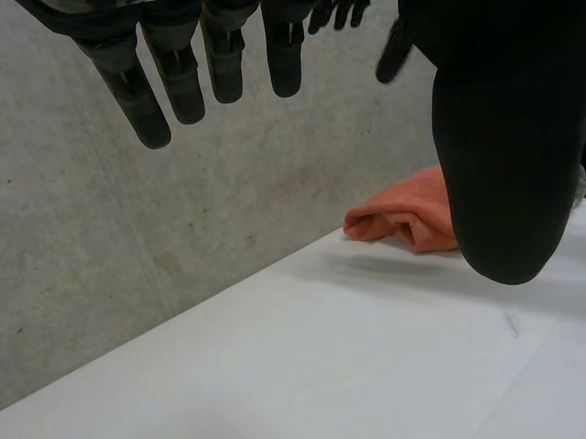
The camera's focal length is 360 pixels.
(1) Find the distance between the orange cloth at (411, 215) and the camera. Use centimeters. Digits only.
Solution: 62.7
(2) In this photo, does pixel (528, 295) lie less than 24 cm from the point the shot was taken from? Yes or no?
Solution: no
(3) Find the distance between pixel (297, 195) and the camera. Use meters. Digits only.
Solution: 0.844
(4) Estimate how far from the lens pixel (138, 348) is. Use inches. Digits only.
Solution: 23.5
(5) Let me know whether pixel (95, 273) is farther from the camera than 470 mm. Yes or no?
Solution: yes
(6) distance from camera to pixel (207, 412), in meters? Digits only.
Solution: 0.394
